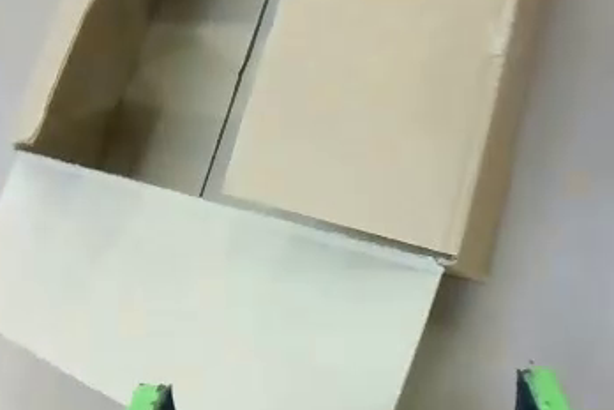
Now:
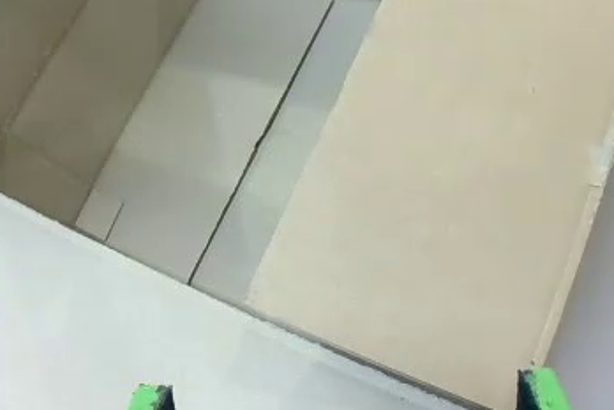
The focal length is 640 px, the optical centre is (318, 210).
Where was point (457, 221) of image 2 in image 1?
[381, 102]
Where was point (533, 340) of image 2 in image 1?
[456, 188]
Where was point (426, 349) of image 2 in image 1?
[367, 206]
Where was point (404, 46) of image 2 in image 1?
out of view
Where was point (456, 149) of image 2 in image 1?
[374, 45]
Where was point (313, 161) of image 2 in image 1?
[261, 74]
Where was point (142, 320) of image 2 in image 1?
[154, 228]
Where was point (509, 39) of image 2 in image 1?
out of view
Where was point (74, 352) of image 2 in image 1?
[105, 265]
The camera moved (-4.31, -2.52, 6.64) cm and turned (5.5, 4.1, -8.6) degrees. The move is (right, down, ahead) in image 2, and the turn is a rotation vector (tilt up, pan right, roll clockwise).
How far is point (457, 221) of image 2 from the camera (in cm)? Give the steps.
Match in image 1: (381, 102)
Lens distortion: small
With the camera's turn undone = (381, 102) rotated by (-5.5, -4.1, 8.6) degrees = (345, 172)
Parallax in x = 345 - 457 = -112 px
Pixels from centre = 345 - 318 = 27 px
Depth = (focal length * move right - pixels from centre * move ahead) / parallax = (640 * (-4.31) - 27 * 6.64) / (-112) = (-2758.4 - 179.28) / (-112) = -2937.68 / (-112) = 26.2 cm
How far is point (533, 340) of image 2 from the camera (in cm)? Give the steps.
Match in image 1: (456, 188)
Lens distortion: too large to triangulate
Depth ≈ 24.7 cm
